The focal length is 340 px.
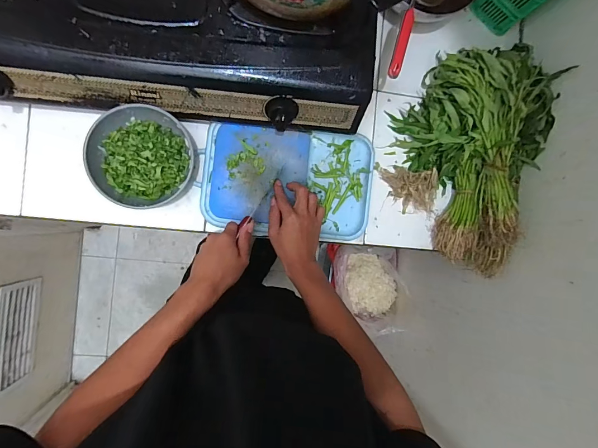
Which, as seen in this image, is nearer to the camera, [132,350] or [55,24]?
[132,350]

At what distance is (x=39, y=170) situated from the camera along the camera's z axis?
22.52 inches

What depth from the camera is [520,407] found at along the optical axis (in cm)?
64.0

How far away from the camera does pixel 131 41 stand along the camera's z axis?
18.66 inches

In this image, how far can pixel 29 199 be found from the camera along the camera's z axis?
56.9 cm

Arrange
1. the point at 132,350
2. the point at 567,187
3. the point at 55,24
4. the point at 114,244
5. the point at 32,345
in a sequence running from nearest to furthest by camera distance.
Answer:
the point at 132,350 < the point at 55,24 < the point at 567,187 < the point at 32,345 < the point at 114,244

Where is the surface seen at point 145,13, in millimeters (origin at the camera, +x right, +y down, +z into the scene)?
(-217, -296, 475)

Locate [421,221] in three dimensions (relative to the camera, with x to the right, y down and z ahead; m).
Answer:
(0.241, -0.005, 0.664)

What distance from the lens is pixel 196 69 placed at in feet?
1.610

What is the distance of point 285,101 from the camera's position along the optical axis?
0.537 meters

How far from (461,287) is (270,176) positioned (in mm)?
551

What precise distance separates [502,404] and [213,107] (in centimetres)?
78.7

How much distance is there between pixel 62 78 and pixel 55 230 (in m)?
0.723

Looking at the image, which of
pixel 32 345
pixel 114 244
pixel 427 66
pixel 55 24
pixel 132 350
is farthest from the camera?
pixel 114 244

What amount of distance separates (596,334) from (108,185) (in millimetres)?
803

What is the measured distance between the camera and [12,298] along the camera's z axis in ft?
3.042

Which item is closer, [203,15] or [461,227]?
[203,15]

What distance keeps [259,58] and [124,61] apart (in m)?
0.192

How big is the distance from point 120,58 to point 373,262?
90.0 centimetres

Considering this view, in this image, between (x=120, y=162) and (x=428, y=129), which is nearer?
(x=120, y=162)

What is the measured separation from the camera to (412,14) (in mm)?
560

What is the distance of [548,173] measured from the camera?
1.983 ft

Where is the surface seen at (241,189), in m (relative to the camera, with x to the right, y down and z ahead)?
(-0.101, -0.060, 0.594)
